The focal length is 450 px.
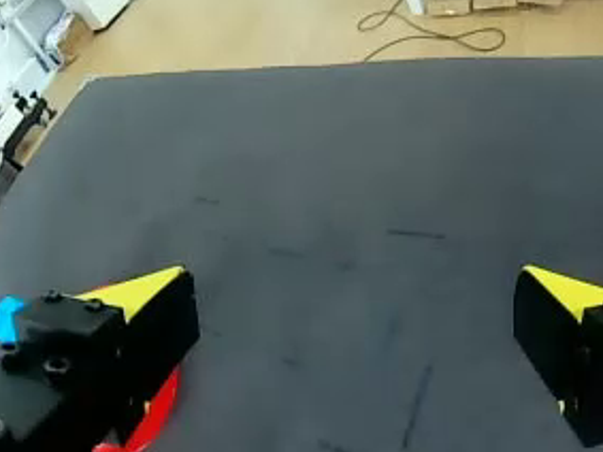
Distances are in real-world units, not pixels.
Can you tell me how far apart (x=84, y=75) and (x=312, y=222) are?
3467 millimetres

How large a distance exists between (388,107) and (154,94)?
40.7 centimetres

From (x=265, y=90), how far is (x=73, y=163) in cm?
37.5

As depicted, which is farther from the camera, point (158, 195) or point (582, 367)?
point (158, 195)

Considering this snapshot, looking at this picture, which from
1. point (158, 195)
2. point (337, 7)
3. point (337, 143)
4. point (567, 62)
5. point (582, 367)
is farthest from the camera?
point (337, 7)

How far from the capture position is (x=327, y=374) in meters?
0.30

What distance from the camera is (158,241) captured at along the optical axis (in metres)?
0.46

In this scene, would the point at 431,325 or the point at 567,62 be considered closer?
the point at 431,325

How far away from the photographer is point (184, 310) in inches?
4.38

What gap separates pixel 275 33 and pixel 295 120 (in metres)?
1.78

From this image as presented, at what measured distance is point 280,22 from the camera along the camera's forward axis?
81.86 inches

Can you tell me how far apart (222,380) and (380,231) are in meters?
0.17

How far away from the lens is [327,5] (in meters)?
1.96

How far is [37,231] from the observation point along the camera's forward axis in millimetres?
616

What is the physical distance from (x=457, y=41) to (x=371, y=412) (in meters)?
1.45

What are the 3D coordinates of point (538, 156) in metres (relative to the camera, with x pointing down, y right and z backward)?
(-0.046, 0.173, -0.297)

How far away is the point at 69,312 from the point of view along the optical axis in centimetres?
8.0

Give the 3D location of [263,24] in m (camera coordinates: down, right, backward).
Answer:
(-1.017, -0.219, -2.147)

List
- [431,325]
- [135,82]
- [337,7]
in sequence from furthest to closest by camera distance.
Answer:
1. [337,7]
2. [135,82]
3. [431,325]

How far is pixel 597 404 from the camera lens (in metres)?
0.07

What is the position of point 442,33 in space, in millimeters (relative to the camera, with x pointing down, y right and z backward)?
(-691, 505, -1468)

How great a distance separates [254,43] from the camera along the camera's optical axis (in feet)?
6.81

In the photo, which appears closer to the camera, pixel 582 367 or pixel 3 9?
pixel 582 367
